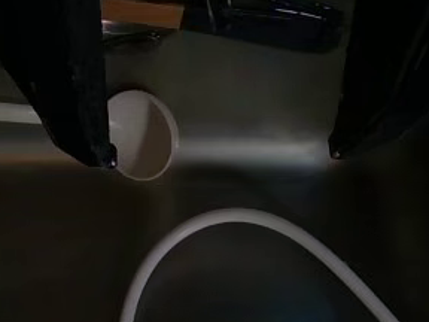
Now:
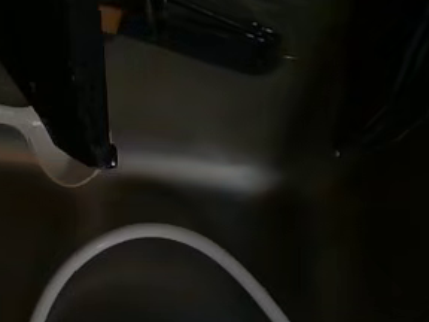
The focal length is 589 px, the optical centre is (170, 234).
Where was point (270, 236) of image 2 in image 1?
[343, 209]
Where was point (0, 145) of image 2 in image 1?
hidden
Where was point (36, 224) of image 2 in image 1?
[115, 219]
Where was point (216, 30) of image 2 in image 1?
[277, 14]
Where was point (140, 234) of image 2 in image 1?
[216, 220]
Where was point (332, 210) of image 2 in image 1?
[405, 179]
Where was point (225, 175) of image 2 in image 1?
[292, 153]
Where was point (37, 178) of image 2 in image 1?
[110, 174]
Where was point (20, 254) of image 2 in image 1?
[103, 249]
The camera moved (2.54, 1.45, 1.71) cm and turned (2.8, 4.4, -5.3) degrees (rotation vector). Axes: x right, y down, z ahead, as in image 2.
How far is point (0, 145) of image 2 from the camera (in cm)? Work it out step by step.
In image 1: hidden, so can't triangulate
Depth ≈ 51.5 cm
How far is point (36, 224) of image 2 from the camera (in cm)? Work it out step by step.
In image 1: (115, 219)
Lens distortion: small
Without the rotation = (115, 219) rotated by (-2.8, -4.4, 5.3) degrees = (69, 241)
Parallax in x = 69 - 36 = 33 px
Pixels from centre = 69 - 170 = -101 px
Depth = (focal length · move right - pixels from centre · move ahead) / parallax = (589 · 2.54 - (-101) · 1.71) / 33 = (1496.06 - (-172.71)) / 33 = 1668.77 / 33 = 50.6 cm
